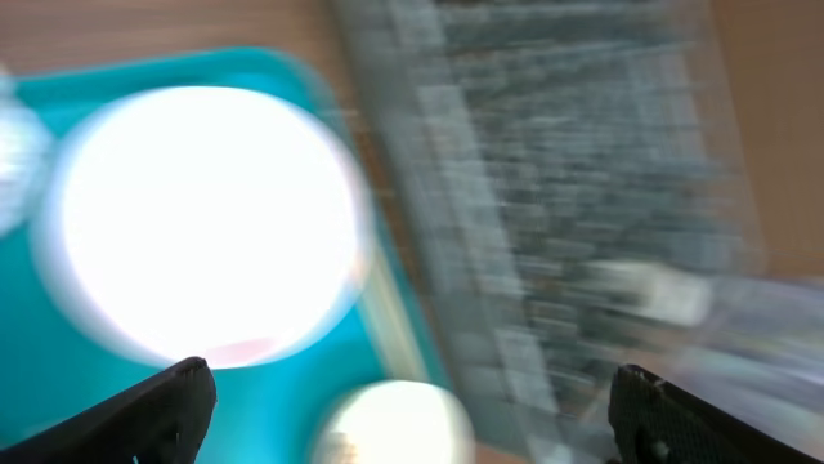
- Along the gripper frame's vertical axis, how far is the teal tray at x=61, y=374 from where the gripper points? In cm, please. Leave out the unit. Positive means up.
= -10.5
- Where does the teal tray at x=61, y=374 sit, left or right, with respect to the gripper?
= left
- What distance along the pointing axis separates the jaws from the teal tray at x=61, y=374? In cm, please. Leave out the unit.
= 10.6
